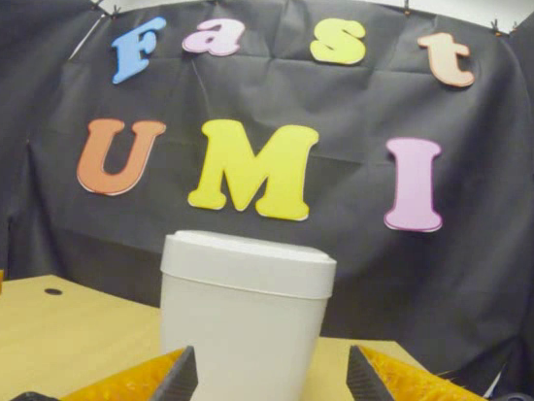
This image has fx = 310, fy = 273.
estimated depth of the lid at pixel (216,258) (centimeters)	31.0
